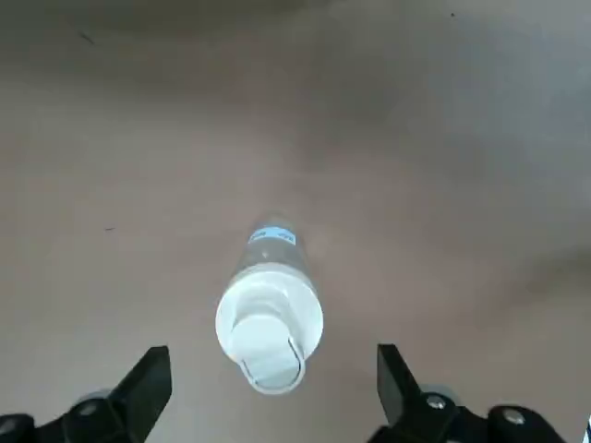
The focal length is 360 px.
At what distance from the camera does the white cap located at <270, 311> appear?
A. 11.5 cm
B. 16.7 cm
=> B.
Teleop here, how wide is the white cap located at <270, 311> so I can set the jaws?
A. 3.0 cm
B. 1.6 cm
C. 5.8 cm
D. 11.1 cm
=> C.
